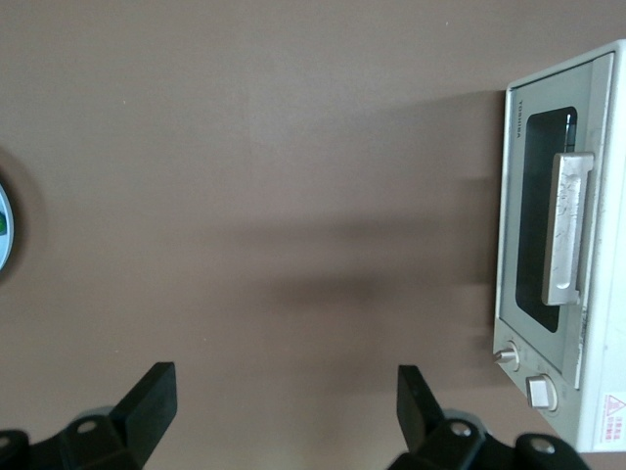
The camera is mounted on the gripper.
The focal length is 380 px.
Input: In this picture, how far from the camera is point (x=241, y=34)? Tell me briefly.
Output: Point (x=241, y=34) sits 0.47 metres from the camera.
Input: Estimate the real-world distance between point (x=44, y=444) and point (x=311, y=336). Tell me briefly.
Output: The real-world distance between point (x=44, y=444) and point (x=311, y=336) is approximately 0.46 metres.
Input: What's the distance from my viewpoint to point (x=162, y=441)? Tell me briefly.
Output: From the lens, point (x=162, y=441) is about 0.58 metres away.
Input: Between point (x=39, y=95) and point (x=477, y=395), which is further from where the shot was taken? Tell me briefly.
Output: Measured from the camera, the farther of point (x=477, y=395) and point (x=39, y=95) is point (x=477, y=395).
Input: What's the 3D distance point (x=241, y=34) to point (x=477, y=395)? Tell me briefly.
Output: The direct distance between point (x=241, y=34) and point (x=477, y=395) works out to 0.60 metres.
